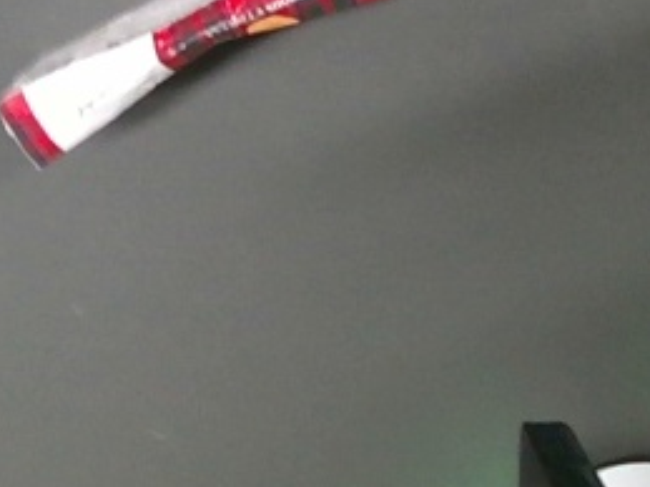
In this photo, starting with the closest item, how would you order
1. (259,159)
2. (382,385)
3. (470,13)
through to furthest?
(470,13), (259,159), (382,385)

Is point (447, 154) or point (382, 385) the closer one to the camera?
point (447, 154)

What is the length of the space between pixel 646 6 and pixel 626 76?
0.147ft

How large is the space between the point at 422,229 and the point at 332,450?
18.4cm

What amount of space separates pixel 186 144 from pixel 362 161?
0.365ft

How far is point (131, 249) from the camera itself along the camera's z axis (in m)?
0.641

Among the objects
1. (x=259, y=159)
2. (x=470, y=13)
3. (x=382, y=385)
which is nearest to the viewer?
(x=470, y=13)

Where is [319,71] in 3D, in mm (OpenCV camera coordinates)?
(-3, -106, 589)

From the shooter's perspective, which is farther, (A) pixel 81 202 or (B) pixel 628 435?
(B) pixel 628 435

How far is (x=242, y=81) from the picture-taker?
1.936ft

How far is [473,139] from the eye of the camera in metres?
0.612

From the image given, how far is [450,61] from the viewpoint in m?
0.588

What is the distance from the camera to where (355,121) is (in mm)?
604

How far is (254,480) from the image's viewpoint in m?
0.729

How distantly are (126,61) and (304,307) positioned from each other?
247 millimetres

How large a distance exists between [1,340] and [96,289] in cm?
7.8

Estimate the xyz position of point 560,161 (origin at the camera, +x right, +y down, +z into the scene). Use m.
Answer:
(0.150, -0.053, 0.621)

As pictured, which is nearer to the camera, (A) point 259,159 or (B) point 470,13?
(B) point 470,13

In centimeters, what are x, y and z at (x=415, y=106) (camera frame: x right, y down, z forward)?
(5.6, -8.6, 60.1)

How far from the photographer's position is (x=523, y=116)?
1.988 ft

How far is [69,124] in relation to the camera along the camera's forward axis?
0.488m

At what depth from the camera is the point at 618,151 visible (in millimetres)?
619

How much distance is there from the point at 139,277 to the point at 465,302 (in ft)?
0.716
